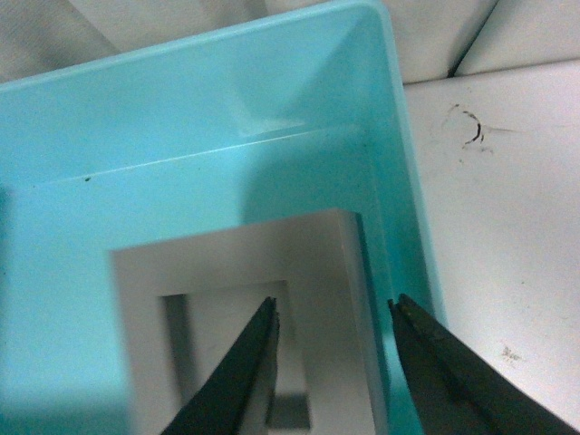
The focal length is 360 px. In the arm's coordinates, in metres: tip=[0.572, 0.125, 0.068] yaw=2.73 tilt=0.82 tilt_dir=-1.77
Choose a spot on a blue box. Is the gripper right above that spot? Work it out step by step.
Blue box: at (268, 118)
Where the gripper would land: (348, 313)
Gap right in the picture ≈ -0.045 m
Gap up in the picture ≈ 0.120 m
Picture right, in the arm's axes = (cos(yaw), sin(yaw)) = (cos(2.73), sin(2.73)) = (-0.916, 0.400)
Picture up, in the arm's axes = (-sin(yaw), cos(yaw)) = (-0.400, -0.916)
Move = gap right × picture right + gap up × picture up = -0.045 × (-0.916, 0.400) + 0.120 × (-0.400, -0.916) = (-0.007, -0.128) m
New position = tip + move = (0.572, 0.125) + (-0.007, -0.128) = (0.565, -0.003) m
Distance to move = √((-0.007)² + (-0.128)²) = 0.128 m
Lined up (within 0.02 m)? 0.128 ≥ 0.02, so no
